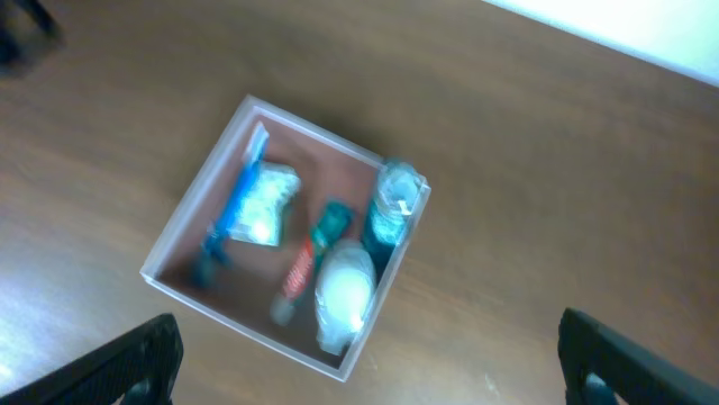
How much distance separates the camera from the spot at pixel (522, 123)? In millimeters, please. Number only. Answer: 476
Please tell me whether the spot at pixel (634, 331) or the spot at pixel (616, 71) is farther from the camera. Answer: spot at pixel (616, 71)
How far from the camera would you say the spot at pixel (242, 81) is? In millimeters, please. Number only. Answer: 465
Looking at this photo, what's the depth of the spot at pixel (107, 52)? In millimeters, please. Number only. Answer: 464
